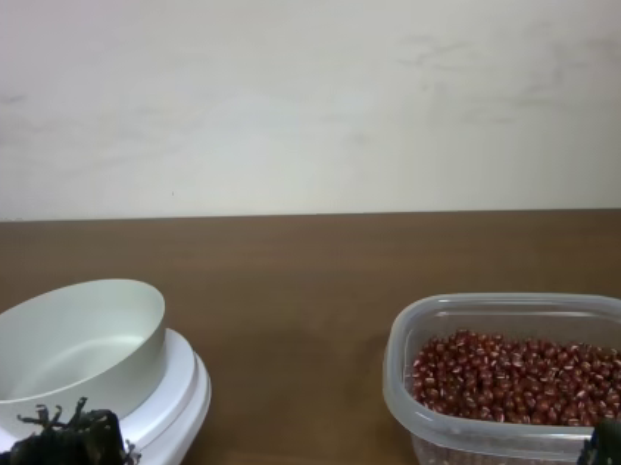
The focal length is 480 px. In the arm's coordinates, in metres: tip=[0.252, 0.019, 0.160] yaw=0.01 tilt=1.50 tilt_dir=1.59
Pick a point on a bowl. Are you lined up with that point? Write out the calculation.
Bowl: at (71, 346)
Going straight down, the gripper lands: below the image
Offset right in the image ≈ -0.218 m
Offset up in the image ≈ 0.200 m
Image right, in the arm's axes = (cos(yaw), sin(yaw)) = (cos(0.01), sin(0.01)) = (1.000, 0.010)
Image up, in the arm's axes = (-sin(yaw), cos(yaw)) = (-0.010, 1.000)
Move = offset right · image right + offset up · image up = -0.218 · (1.000, 0.010) + 0.200 · (-0.010, 1.000) = (-0.220, 0.198) m
Target = tip + move = (0.252, 0.019) + (-0.220, 0.198) = (0.032, 0.217) m
Length of the move = √((-0.220)² + 0.198²) = 0.296 m
Lined up (within 0.02 m)? 0.296 ≥ 0.02, so no
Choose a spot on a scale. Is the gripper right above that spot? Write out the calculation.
Scale: at (162, 424)
Going straight down, the gripper lands: below the image
Offset right in the image ≈ -0.133 m
Offset up in the image ≈ 0.138 m
Image right, in the arm's axes = (cos(yaw), sin(yaw)) = (cos(0.01), sin(0.01)) = (1.000, 0.010)
Image up, in the arm's axes = (-sin(yaw), cos(yaw)) = (-0.010, 1.000)
Move = offset right · image right + offset up · image up = -0.133 · (1.000, 0.010) + 0.138 · (-0.010, 1.000) = (-0.134, 0.137) m
Target = tip + move = (0.252, 0.019) + (-0.134, 0.137) = (0.118, 0.156) m
Length of the move = √((-0.134)² + 0.137²) = 0.192 m
Lined up (within 0.02 m)? 0.192 ≥ 0.02, so no
